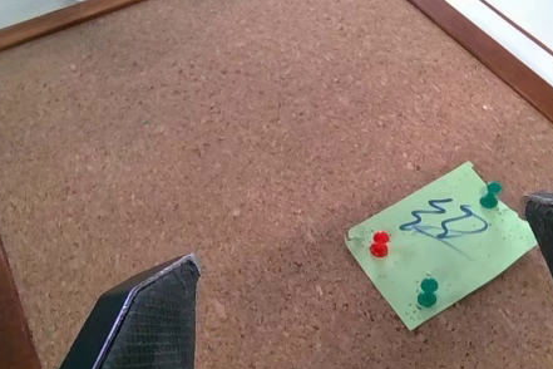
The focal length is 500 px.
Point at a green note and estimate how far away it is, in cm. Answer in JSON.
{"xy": [459, 242], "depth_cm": 21.5}
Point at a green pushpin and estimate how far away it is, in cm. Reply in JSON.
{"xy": [489, 201], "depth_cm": 22.4}
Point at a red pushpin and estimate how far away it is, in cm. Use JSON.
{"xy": [378, 249], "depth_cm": 21.1}
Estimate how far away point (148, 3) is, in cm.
31.4
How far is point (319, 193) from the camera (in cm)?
23.1
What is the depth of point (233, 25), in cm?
30.0
